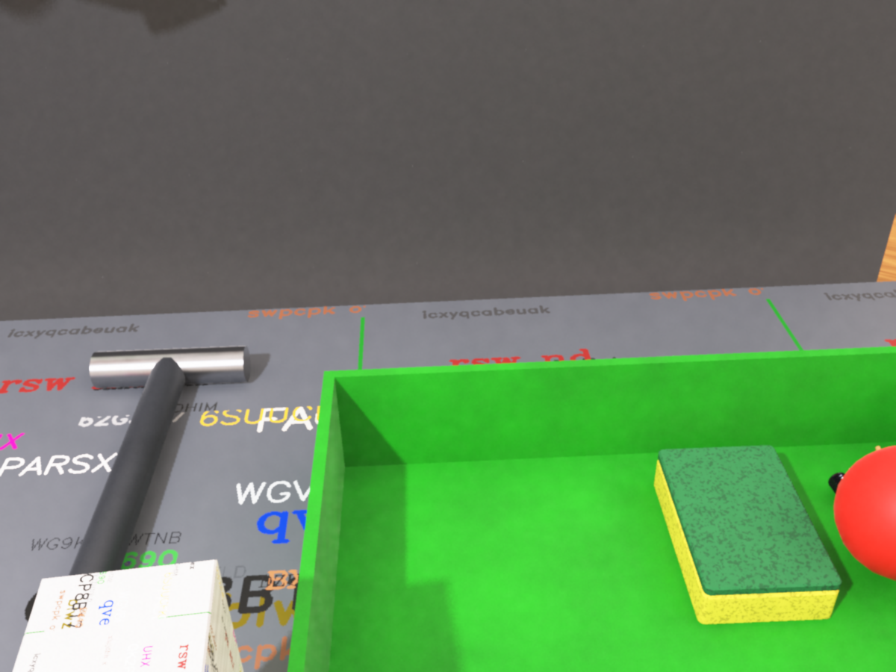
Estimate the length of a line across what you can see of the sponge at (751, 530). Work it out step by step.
Real size: about 7.5 cm
Edges: (677, 555), (807, 513)
Size in the image = sqrt((807 - 677)^2 + (555 - 513)^2) = 137 px
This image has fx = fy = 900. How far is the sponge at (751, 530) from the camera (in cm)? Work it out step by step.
Distance from the camera = focal length * real size / size in the image = 900 * 7.5 / 137 = 49.3 cm
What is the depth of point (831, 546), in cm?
51.7
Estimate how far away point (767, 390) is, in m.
0.563
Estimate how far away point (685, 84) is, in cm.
74.4
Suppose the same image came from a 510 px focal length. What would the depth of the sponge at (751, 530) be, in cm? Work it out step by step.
Distance from the camera = focal length * real size / size in the image = 510 * 7.5 / 137 = 27.9 cm
